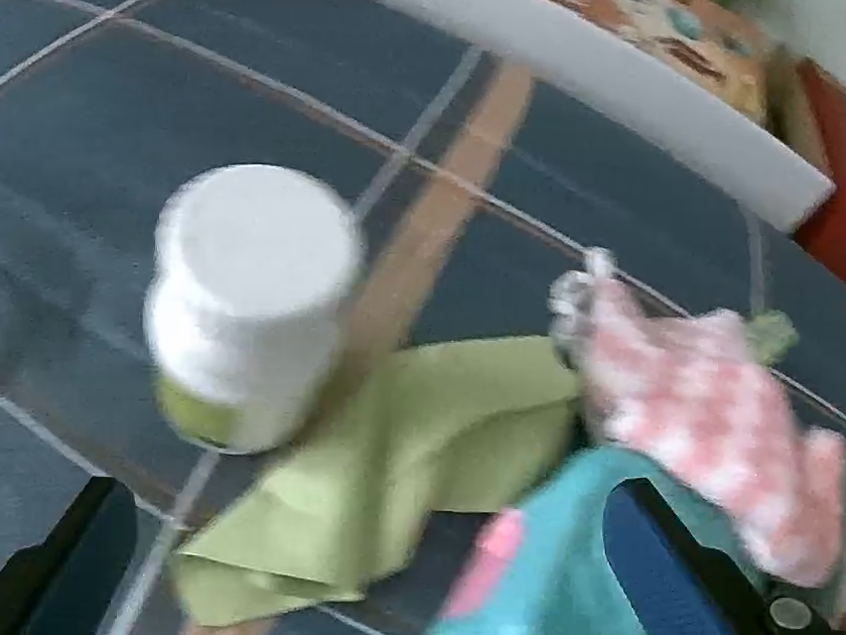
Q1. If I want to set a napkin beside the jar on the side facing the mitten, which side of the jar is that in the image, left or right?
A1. Right

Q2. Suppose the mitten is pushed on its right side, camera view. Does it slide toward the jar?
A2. Yes

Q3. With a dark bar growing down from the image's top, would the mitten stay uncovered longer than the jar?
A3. Yes

